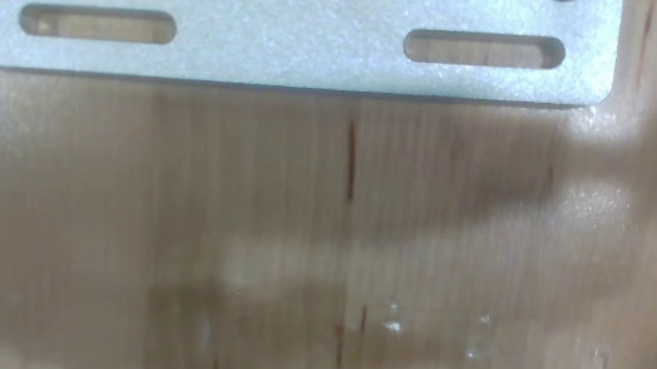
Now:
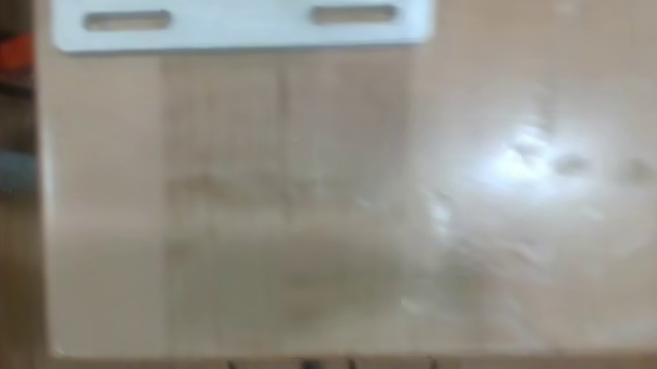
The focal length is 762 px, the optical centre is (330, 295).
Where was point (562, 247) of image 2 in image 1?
out of view
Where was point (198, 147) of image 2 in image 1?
[204, 240]
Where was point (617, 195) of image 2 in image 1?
out of view
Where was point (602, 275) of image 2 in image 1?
out of view
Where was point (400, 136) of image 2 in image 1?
[536, 252]
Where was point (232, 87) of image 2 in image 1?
[267, 149]
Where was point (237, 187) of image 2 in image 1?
[262, 307]
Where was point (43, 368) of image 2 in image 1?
out of view
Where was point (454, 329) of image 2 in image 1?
out of view
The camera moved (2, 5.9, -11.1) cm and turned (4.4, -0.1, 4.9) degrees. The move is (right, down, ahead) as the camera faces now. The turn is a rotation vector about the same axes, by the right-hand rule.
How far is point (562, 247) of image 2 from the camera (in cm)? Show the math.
In image 1: out of view, so can't triangulate
Depth ≈ 28.9 cm
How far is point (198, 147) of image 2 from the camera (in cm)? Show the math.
In image 1: (204, 240)
Lens distortion: small
Without the rotation = (204, 240) rotated by (-4.4, 0.1, -4.9) degrees = (204, 309)
Parallax in y = 309 - 147 = 162 px
Pixels from centre = 309 - 295 = 14 px
Depth = (focal length * move down - pixels from centre * move ahead) / parallax = (762 * 5.9 - 14 * (-11.1)) / 162 = (4495.8 - (-155.4)) / 162 = 4651.2 / 162 = 28.7 cm
